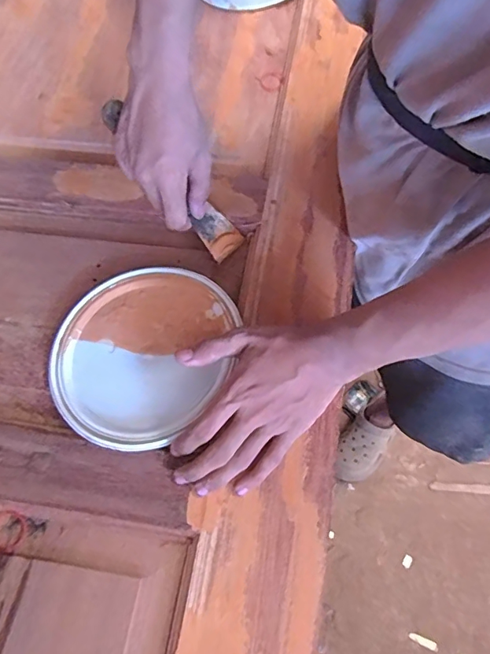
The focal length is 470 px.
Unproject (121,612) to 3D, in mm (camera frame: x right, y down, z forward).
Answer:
(-94, 218, 362)

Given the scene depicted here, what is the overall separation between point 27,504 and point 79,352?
0.445 ft

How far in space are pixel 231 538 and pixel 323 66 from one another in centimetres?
54.4

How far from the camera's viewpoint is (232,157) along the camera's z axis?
549 mm

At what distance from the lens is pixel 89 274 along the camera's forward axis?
494 millimetres

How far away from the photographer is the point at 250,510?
1.236ft

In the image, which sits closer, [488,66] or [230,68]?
[488,66]

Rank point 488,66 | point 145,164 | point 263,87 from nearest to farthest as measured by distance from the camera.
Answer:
point 488,66 < point 145,164 < point 263,87

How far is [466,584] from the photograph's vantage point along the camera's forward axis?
1.09 m

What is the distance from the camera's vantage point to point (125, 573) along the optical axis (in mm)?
374

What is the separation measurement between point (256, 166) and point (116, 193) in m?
0.16

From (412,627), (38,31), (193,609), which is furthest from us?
(412,627)

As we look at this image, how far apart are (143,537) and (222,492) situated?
0.243 feet

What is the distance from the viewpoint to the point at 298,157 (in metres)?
0.53

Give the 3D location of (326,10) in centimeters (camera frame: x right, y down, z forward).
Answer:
(11.2, -43.1, 63.9)

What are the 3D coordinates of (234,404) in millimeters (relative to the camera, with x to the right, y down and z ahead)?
(-8, 61, 368)

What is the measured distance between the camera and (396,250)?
444 mm

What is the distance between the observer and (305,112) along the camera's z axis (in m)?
0.56

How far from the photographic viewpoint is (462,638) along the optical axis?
3.472 feet

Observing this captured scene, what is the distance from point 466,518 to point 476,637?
0.839 feet

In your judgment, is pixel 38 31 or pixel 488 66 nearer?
pixel 488 66

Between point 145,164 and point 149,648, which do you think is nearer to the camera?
point 149,648

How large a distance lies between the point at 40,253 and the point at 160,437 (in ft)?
0.82
